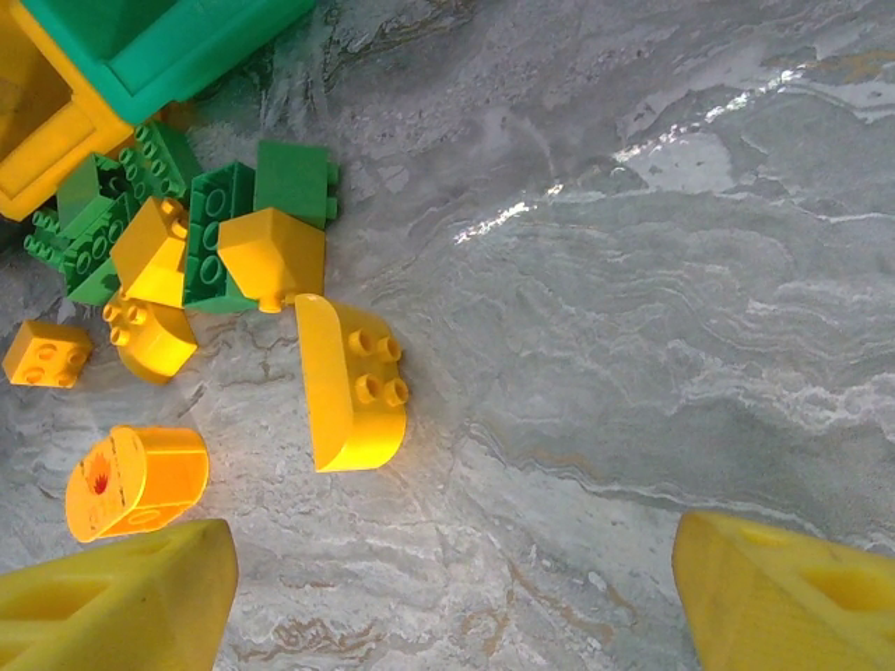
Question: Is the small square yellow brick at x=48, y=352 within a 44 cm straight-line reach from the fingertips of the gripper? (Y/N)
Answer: Y.

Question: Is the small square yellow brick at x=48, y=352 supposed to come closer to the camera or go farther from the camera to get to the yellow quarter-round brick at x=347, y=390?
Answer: Closer.

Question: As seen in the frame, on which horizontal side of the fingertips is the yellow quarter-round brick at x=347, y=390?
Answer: Left.

